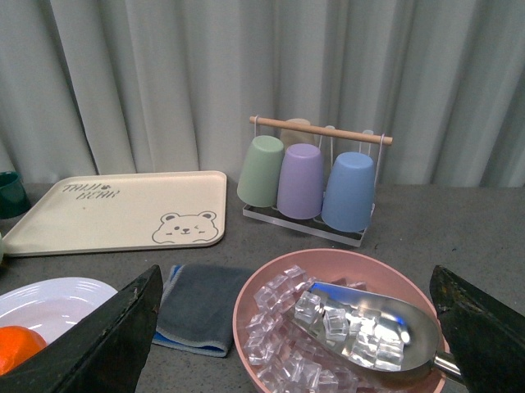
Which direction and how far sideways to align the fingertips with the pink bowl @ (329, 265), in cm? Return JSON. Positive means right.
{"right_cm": 7.2}
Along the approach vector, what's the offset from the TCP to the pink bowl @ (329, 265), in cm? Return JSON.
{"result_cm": 22.9}
